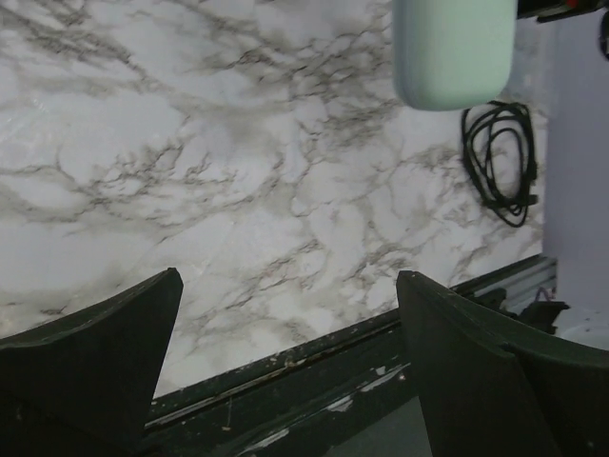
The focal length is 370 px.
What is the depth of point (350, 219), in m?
0.450
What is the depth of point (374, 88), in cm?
44.8
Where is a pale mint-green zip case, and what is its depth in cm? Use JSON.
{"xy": [453, 45], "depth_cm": 21.2}
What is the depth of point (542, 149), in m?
0.723
